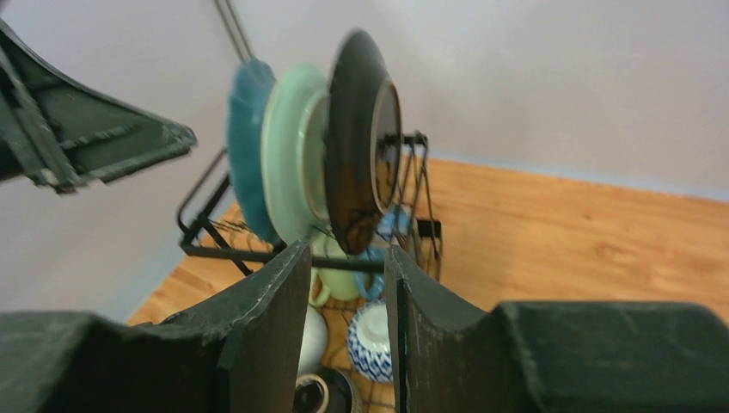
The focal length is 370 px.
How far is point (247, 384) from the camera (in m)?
0.070
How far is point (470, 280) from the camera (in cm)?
59.1
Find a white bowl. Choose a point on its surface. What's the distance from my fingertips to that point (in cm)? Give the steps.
Where the fingertips would meet: pixel (346, 249), depth ≈ 14.9 cm
White bowl: pixel (368, 339), depth ≈ 48.1 cm
Forward = object depth − fingertip depth = 48.1 − 14.9 = 33.2 cm
Right of the fingertips ≈ 1.6 cm
Down from the fingertips ≈ 15.8 cm
Distance = √(forward² + right² + down²) = √(33.2² + 1.6² + 15.8²) = 36.8 cm
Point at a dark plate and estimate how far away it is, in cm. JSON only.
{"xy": [365, 128], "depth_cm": 30.6}
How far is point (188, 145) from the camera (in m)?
0.268
